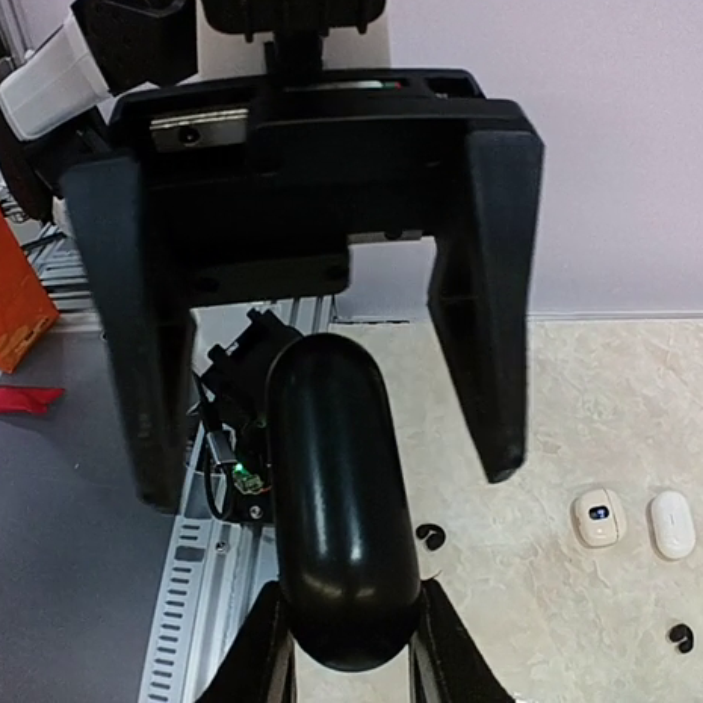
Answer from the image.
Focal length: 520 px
**Which horizontal side of the robot's hand does the black earbud at x=430, y=538 occupy in the photo?**
right

**What displacement of the black earbud at x=430, y=538, in camera-frame left/right, up/down and forward/back, would make it coincide with the black charging case at x=330, y=478?**
left by 76 mm, up by 152 mm, back by 341 mm

